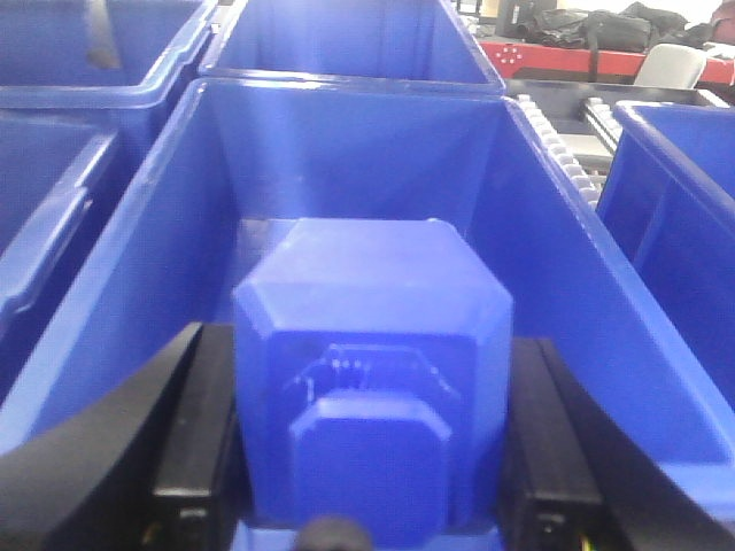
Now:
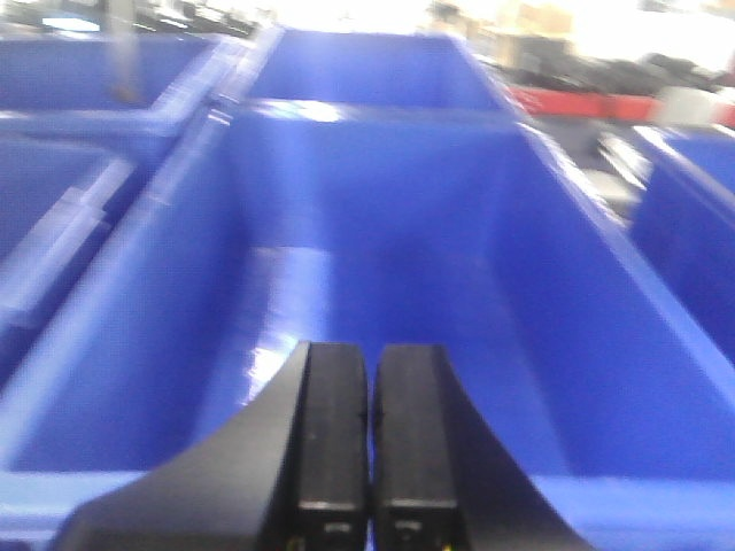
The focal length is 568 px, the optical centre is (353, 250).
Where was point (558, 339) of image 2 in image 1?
[532, 308]
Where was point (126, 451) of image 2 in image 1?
hidden
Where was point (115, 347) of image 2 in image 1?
[113, 328]
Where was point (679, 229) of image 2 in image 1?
[650, 201]
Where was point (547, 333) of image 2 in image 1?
[522, 302]
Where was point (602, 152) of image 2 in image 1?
[584, 115]
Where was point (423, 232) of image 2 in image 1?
[406, 202]
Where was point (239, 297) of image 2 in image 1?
[228, 269]
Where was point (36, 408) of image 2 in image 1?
[45, 392]
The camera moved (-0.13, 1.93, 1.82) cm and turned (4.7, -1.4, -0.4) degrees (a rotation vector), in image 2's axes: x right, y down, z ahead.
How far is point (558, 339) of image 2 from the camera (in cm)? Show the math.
In image 1: (532, 308)
Lens distortion: small
With the camera's turn undone = (532, 308) rotated by (-4.7, 1.4, 0.4) degrees = (549, 358)
Parallax in y = 358 - 339 = 19 px
Pixels from centre = 358 - 250 = 108 px
Depth = (focal length * move down - pixels from centre * move ahead) / parallax = (568 * 1.93 - 108 * 1.82) / 19 = (1096.24 - 196.56) / 19 = 899.68 / 19 = 47.4 cm
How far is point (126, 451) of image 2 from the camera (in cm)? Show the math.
In image 1: hidden, so can't triangulate
Depth ≈ 35.2 cm
